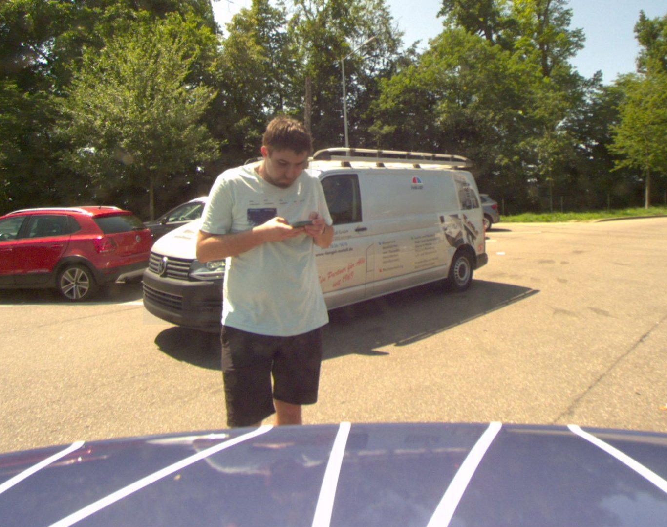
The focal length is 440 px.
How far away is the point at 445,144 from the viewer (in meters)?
26.8

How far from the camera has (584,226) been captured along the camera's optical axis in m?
19.0

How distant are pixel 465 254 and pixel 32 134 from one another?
22314 mm

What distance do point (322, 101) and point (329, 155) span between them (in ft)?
11.4

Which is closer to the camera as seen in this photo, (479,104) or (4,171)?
(4,171)

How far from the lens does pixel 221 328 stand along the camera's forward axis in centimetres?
193

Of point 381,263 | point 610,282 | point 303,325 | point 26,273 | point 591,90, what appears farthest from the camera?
point 591,90

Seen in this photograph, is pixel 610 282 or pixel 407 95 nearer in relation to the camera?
pixel 610 282

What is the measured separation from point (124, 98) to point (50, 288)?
35.0 feet

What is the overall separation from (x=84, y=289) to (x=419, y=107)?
78.3 ft

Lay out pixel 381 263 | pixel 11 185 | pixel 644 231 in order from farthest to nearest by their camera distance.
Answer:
1. pixel 11 185
2. pixel 644 231
3. pixel 381 263

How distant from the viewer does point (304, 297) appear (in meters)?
2.08

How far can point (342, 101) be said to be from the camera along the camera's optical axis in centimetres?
2791

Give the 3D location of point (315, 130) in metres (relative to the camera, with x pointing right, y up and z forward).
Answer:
(-1.07, 8.33, 26.93)

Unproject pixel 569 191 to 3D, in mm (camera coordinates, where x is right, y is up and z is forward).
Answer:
(18848, 5683, 34281)

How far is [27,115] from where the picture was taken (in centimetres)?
1988

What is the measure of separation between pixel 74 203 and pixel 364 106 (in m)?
19.5

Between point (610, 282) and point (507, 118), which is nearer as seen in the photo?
point (610, 282)

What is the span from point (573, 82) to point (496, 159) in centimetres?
1424

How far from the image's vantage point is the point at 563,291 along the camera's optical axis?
734cm

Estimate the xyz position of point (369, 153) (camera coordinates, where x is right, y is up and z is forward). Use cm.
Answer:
(226, 668, 2629)

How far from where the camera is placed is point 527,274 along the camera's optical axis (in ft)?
28.9

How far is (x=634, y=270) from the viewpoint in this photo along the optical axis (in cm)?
887
